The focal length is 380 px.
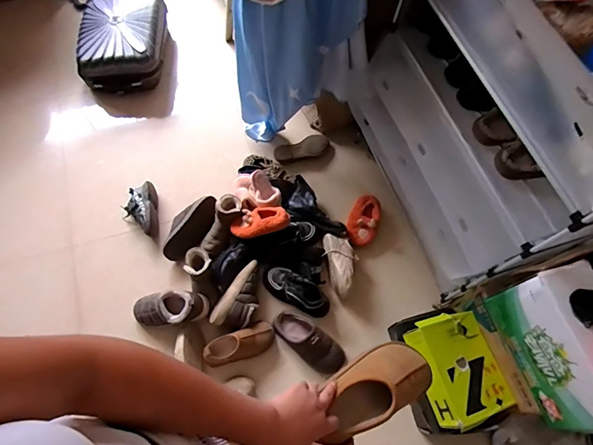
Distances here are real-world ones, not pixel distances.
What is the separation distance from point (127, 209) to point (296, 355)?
90.5cm

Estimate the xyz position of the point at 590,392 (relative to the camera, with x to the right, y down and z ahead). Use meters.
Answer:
(0.645, 0.373, 0.844)

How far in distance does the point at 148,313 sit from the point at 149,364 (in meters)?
1.075

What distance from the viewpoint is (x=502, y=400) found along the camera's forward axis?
1.151 metres

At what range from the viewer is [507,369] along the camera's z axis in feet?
3.749

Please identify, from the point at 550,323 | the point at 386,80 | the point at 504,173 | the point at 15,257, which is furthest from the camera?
the point at 15,257

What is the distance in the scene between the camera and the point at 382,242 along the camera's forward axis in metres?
1.598

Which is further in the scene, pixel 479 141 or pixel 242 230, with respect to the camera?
pixel 242 230

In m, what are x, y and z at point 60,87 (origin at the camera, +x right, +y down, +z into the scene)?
(-1.299, -0.745, 2.115)

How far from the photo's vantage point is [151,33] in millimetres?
1769

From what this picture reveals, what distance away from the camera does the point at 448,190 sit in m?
1.127

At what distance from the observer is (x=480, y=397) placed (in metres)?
1.130

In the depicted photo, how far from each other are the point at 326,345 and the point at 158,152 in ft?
3.794

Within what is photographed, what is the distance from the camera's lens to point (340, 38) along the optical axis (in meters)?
1.255

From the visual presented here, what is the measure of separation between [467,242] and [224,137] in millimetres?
1174

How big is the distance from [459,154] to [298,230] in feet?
2.186

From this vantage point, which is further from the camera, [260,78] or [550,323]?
[260,78]

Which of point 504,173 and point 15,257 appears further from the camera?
point 15,257

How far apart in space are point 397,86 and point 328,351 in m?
0.926

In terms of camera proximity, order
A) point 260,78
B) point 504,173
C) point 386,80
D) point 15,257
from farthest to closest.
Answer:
point 15,257 → point 260,78 → point 386,80 → point 504,173

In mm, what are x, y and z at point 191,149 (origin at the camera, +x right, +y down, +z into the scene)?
(-492, -339, 1794)

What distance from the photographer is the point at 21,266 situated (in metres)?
1.666

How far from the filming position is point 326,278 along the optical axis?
1.529 m
